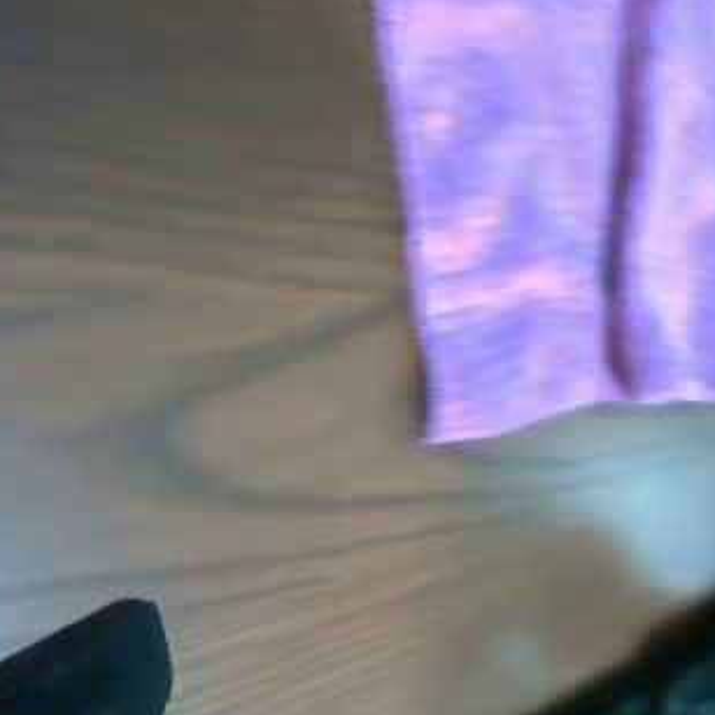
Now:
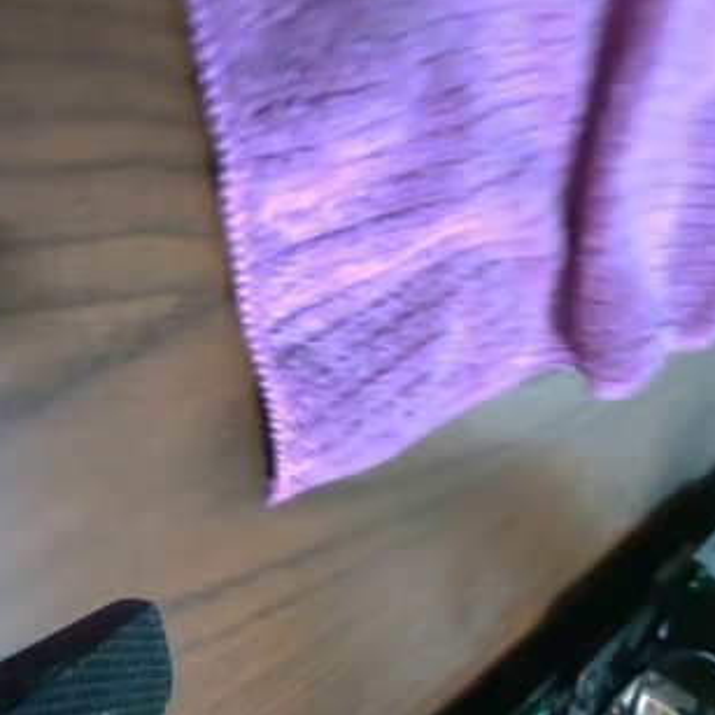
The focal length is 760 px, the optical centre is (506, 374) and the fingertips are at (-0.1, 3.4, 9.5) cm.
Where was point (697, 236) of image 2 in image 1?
[708, 315]
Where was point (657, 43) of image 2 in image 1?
[650, 176]
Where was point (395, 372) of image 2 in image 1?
[501, 366]
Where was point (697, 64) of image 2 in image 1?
[686, 197]
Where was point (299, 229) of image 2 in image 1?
[444, 266]
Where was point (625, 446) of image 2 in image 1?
[683, 500]
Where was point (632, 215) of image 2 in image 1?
[650, 286]
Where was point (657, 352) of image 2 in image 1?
[685, 397]
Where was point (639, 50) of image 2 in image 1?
[638, 181]
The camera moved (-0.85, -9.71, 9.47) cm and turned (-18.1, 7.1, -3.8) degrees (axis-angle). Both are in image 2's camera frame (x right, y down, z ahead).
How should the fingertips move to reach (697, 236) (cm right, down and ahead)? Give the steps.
Match in image 1: (708, 315)
Lens distortion: small
Without the rotation = (708, 315) rotated by (18.1, -7.1, 3.8) degrees = (632, 75)
Shift in y = 75 − 236 = -161 px
Pixels from centre = 75 − 374 = -299 px
Depth = (focal length × move down − pixels from centre × move ahead) ÷ shift = (760 × (-9.71) − (-299) × 9.47) ÷ (-161) = (-7379.6 − (-2831.53)) ÷ (-161) = -4548.07 ÷ (-161) = 28.2 cm
Right of the camera = (x − centre x) × depth ÷ focal length = (697 − 506) × 28.2 ÷ 760 = 7.1 cm
Down from the camera = (y − centre y) × depth ÷ focal length = (236 − 374) × 28.2 ÷ 760 = -5.1 cm
From the fingertips = (right, down, depth) − fingertips = (7.1, -5.1, 28.2) − (-0.1, 3.4, 9.5) = (7.2, -8.5, 18.7) cm
Between the fingers? no
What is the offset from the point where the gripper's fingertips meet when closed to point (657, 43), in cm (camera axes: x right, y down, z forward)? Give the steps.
Match in image 1: (650, 176)
Lens distortion: small
Without the rotation = (650, 176) rotated by (18.1, -7.1, 3.8) degrees = (590, -98)
Shift in y = -98 − 43 = -141 px
Pixels from centre = -98 − 374 = -472 px
Depth = (focal length × move down − pixels from centre × move ahead) ÷ shift = (760 × (-9.71) − (-472) × 9.47) ÷ (-141) = (-7379.6 − (-4469.84)) ÷ (-141) = -2909.76 ÷ (-141) = 20.6 cm
Right of the camera = (x − centre x) × depth ÷ focal length = (657 − 506) × 20.6 ÷ 760 = 4.1 cm
Down from the camera = (y − centre y) × depth ÷ focal length = (43 − 374) × 20.6 ÷ 760 = -9.0 cm
From the fingertips = (right, down, depth) − fingertips = (4.1, -9.0, 20.6) − (-0.1, 3.4, 9.5) = (4.2, -12.4, 11.1) cm
Between the fingers? no
